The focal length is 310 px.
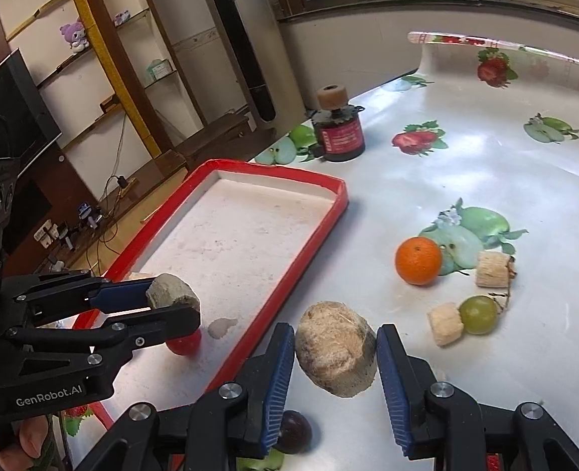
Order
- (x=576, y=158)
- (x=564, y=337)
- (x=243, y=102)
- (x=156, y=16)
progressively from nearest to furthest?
1. (x=564, y=337)
2. (x=576, y=158)
3. (x=156, y=16)
4. (x=243, y=102)

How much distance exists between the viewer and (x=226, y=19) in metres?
1.486

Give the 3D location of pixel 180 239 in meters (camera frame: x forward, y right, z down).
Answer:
(0.348, -0.128, 0.003)

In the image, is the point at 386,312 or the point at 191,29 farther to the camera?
the point at 191,29

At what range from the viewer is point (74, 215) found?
1.755 m

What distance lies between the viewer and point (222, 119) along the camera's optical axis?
5.338 ft

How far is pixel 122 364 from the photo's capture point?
0.393 feet

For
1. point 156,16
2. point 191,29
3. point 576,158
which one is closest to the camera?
point 576,158

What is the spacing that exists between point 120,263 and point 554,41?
1.395 m

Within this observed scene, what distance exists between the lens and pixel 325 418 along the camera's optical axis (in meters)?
0.173

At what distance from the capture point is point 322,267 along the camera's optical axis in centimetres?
26.3

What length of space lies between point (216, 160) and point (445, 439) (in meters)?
0.380

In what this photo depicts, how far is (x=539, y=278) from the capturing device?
17.6cm

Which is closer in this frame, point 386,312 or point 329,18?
point 386,312

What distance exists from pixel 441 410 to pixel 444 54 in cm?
59.8

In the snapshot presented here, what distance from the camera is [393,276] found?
23.1cm

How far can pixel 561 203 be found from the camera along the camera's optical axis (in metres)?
0.210

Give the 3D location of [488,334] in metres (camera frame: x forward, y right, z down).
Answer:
(0.168, 0.132, 0.066)

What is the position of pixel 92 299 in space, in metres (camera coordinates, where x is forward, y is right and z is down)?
(0.164, -0.127, 0.037)

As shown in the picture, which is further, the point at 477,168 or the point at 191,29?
the point at 191,29

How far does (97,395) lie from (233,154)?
1.165m

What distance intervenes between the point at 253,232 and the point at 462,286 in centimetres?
20.4

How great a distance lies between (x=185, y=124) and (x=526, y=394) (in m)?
2.269
